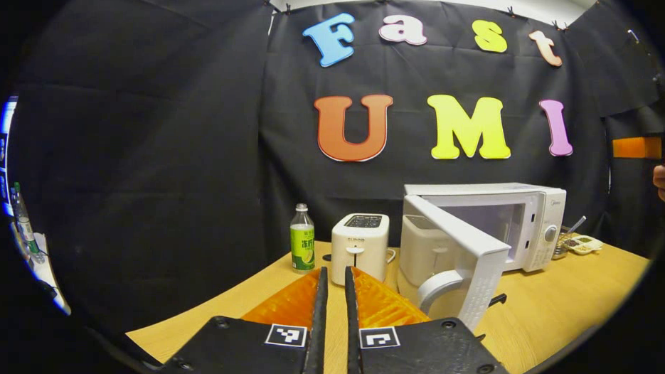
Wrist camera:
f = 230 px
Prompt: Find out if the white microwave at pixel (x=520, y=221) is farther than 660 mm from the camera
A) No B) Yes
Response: A

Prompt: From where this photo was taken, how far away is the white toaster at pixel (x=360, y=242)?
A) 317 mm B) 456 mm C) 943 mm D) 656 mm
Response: B

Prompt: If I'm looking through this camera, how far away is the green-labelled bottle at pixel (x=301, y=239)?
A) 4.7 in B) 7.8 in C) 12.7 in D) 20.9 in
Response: D

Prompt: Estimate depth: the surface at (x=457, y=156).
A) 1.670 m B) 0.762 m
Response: B

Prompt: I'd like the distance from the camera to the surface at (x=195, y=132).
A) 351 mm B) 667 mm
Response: B

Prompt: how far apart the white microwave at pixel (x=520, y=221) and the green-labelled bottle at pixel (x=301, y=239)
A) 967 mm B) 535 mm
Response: B

